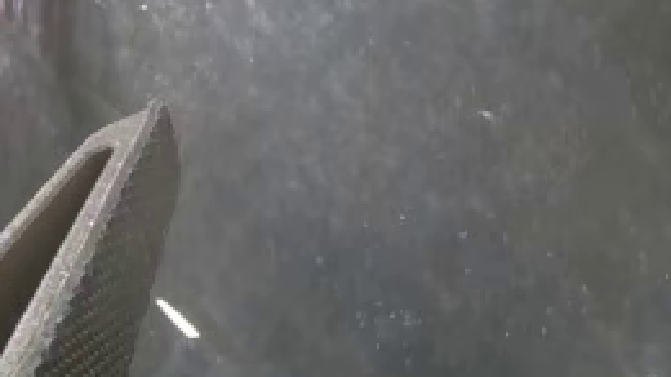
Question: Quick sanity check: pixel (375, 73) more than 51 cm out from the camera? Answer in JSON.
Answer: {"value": false}

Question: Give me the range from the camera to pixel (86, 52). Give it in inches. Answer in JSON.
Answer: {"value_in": 12.9}

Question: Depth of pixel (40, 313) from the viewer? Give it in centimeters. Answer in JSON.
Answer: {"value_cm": 9.7}

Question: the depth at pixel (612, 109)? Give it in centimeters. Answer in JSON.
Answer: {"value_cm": 23.8}

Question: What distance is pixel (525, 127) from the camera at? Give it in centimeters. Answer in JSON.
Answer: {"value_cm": 25.0}

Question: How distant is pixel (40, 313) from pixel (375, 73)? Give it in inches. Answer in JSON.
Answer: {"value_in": 7.4}

